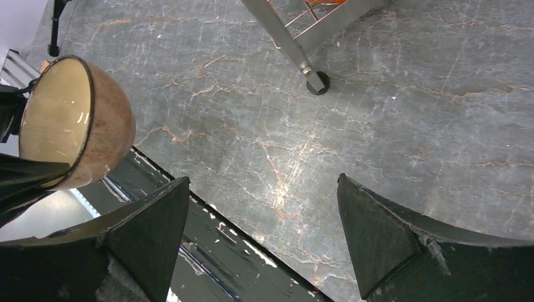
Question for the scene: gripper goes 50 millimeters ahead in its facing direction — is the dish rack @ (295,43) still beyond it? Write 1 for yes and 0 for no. 1
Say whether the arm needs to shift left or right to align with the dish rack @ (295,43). Looks like right.
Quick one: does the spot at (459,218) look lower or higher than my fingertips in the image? In the image, the spot at (459,218) appears lower than the fingertips.
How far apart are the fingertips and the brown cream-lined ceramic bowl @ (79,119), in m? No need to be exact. 0.26 meters, roughly.
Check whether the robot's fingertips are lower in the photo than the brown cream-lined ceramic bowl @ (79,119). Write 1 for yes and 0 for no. 1.
